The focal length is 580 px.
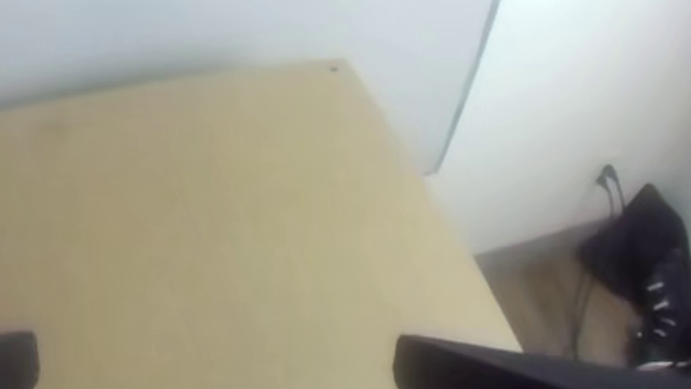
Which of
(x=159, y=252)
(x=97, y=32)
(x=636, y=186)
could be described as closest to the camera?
(x=159, y=252)

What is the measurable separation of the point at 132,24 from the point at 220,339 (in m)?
0.398

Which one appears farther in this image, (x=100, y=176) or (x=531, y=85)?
(x=531, y=85)

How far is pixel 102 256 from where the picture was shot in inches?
15.83

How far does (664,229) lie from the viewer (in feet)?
4.912

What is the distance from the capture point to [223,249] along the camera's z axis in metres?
0.426

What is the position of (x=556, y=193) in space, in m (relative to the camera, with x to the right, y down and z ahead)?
(0.514, -0.003, 1.340)

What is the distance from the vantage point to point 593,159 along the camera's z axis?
1288 millimetres

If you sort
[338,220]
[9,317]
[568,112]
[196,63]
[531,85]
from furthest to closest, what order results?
[568,112], [531,85], [196,63], [338,220], [9,317]

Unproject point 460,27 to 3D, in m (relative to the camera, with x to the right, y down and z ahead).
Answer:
(0.174, -0.240, 0.817)

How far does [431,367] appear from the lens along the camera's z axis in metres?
0.098

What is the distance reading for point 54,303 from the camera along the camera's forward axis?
1.210 feet

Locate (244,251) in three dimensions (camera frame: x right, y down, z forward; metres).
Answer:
(-0.075, 0.043, 0.429)

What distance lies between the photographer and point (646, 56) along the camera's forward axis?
1.071 meters

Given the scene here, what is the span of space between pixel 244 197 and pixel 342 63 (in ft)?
0.703

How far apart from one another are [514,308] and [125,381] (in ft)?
4.293

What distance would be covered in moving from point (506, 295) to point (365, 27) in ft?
3.255

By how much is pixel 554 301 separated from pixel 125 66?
1.307m

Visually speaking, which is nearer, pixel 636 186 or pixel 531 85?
pixel 531 85

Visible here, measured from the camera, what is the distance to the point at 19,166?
444 mm

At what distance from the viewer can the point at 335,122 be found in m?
0.539

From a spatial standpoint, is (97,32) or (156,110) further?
(97,32)

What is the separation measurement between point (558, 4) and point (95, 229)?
2.540ft
